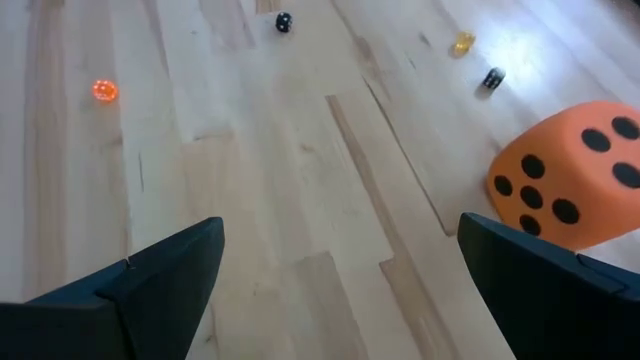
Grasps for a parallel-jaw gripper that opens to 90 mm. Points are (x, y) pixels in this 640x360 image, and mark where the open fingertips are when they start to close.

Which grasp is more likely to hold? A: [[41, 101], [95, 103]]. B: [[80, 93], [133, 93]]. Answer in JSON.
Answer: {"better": "B", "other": "slips"}

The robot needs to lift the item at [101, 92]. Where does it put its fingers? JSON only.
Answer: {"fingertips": [[86, 104], [126, 83]]}

